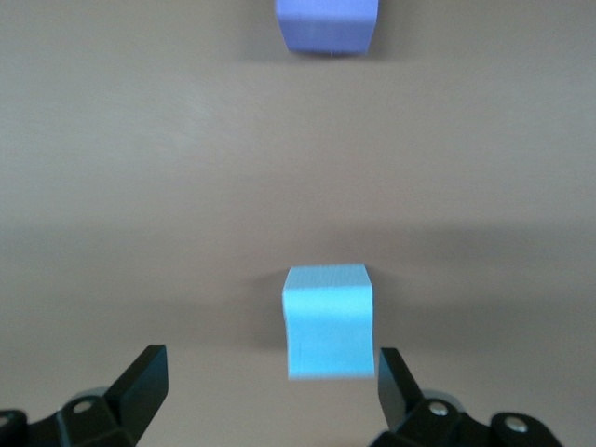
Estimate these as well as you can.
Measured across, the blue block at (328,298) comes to 5 cm.
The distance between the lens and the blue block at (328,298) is 22 cm.
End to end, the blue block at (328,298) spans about 8 cm.
